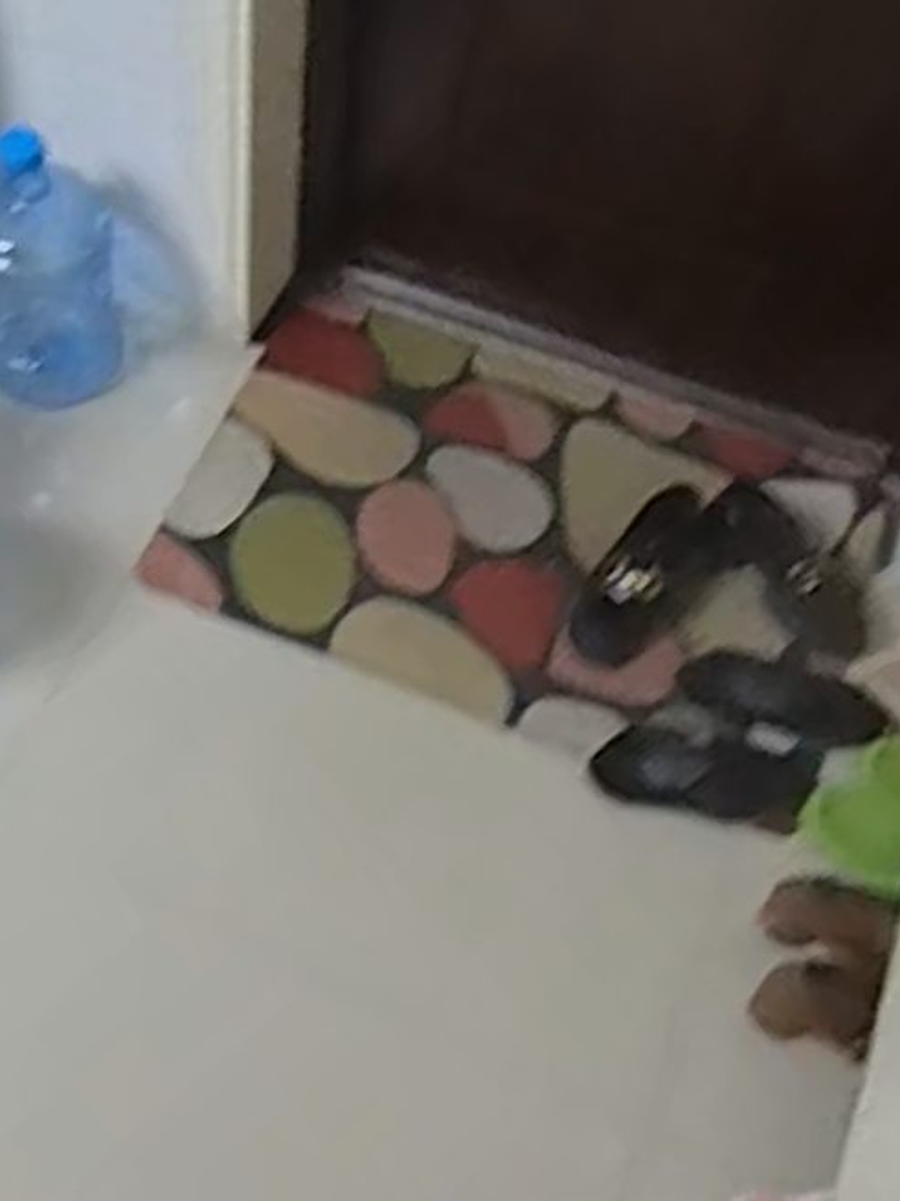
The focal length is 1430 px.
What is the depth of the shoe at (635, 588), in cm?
172.5
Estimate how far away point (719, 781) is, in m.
1.553
